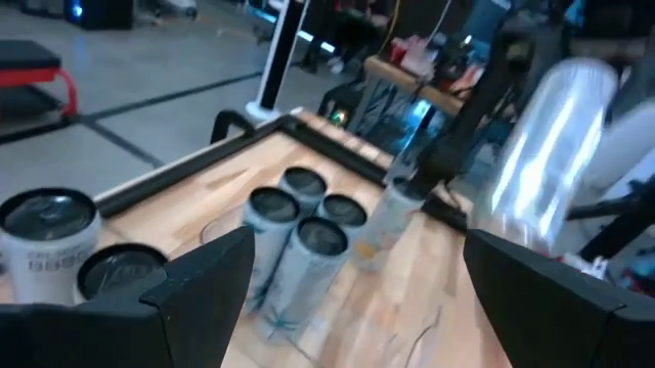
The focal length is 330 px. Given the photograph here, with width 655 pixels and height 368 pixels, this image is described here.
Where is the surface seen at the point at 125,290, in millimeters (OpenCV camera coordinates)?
(-40, 20, 64)

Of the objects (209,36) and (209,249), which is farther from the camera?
(209,36)

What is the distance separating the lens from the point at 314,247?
0.310 m

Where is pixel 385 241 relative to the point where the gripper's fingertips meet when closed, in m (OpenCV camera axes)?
(0.072, 0.063, 0.390)

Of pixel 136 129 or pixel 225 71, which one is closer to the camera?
pixel 136 129

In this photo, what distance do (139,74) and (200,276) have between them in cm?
301.0

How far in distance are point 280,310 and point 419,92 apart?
1.855m

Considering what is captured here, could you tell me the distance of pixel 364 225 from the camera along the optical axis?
1.198 ft

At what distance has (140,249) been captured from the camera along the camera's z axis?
9.45 inches

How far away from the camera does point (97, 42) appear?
269.9 centimetres

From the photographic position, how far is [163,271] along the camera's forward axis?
0.239 ft

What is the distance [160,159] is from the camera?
1864 mm

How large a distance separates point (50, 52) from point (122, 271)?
79.48 inches

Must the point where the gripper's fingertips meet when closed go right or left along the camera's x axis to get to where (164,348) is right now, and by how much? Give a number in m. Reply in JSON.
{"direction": "left", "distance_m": 0.040}

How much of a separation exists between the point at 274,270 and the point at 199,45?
147.98 inches

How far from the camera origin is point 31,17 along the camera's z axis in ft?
8.542

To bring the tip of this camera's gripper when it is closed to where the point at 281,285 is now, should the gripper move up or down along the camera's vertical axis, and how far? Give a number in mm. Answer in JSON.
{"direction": "down", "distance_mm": 81}

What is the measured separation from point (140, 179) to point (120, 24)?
3.343 meters

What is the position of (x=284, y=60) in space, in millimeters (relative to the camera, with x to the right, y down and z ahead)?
(-377, -1021, 2667)

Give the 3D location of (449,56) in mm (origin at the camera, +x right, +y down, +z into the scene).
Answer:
(742, -814, 2053)

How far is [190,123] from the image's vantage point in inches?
89.93

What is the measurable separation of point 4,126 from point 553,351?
2.304m

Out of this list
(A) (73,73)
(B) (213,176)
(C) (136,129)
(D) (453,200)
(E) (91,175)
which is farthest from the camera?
(A) (73,73)

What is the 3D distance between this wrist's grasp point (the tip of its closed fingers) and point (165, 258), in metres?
0.189

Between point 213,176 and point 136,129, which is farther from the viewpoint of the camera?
point 136,129

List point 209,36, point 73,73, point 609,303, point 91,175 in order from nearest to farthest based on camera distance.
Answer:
1. point 609,303
2. point 91,175
3. point 73,73
4. point 209,36

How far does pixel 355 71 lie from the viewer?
4601 millimetres
